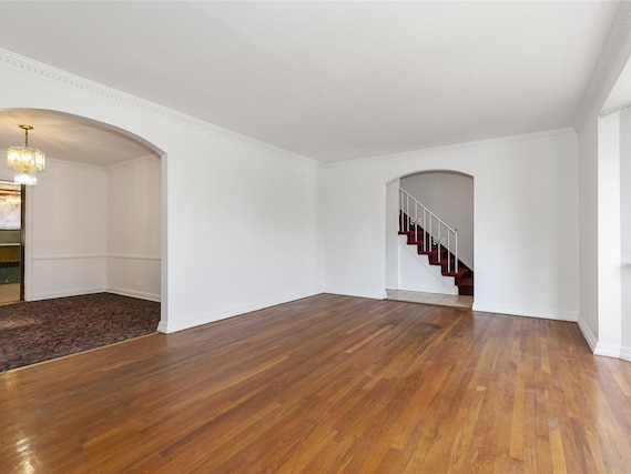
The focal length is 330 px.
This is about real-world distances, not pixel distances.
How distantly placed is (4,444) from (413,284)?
713 centimetres

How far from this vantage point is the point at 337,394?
269 cm

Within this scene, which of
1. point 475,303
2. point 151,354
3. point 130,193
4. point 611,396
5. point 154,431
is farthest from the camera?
point 130,193

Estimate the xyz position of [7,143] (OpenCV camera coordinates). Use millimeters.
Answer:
(-5488, -1658, 5880)

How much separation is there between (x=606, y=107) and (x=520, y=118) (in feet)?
3.92

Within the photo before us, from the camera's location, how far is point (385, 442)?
81.0 inches

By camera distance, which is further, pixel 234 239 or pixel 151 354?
pixel 234 239

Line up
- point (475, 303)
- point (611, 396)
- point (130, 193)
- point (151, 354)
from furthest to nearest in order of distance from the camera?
point (130, 193) > point (475, 303) > point (151, 354) > point (611, 396)

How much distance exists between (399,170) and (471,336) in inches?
140

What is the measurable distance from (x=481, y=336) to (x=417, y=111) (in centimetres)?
306

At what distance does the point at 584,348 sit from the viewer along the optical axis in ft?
12.3

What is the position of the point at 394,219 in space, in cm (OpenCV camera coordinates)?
(192, -43, 796)

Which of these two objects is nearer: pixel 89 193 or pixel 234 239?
pixel 234 239

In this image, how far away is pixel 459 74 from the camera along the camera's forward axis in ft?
11.0

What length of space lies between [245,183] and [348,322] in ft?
9.38

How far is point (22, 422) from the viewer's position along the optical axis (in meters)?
2.29

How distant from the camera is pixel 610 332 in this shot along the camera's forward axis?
3547 millimetres

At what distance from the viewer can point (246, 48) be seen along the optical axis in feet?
9.54

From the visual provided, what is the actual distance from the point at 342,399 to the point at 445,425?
2.54 ft

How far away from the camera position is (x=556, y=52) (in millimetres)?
2925

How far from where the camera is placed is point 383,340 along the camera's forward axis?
13.4ft

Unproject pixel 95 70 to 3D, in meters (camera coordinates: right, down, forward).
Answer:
(-2.22, -1.68, 3.33)

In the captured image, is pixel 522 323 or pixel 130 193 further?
pixel 130 193
